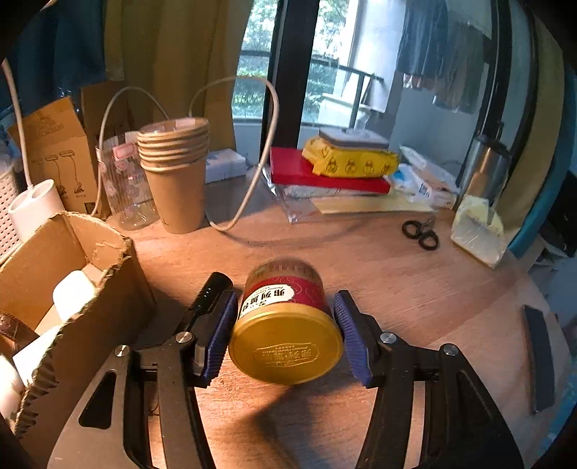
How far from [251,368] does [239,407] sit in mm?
44

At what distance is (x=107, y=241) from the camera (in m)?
0.127

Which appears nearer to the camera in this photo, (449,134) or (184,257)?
(184,257)

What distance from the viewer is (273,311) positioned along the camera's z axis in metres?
0.089

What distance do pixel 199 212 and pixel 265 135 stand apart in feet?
0.967

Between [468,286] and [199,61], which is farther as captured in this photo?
[199,61]

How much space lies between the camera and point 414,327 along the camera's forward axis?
0.529 feet

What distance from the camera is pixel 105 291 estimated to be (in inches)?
3.53

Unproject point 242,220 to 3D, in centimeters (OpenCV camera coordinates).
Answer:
(-5.0, -1.8, 25.4)

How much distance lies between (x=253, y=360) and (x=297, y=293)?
4.0 cm

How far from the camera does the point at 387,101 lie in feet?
5.339

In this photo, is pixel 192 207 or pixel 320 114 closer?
pixel 192 207

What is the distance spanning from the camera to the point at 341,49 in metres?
1.630

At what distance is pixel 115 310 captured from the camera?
0.327 feet

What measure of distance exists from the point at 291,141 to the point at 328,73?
6.519ft

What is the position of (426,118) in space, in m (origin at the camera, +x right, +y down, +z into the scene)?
(1.427, -1.184, 1.686)

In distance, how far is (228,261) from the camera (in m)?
0.204

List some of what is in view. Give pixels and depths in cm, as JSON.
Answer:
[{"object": "torn brown cardboard box", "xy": [108, 288], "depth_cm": 9.1}]
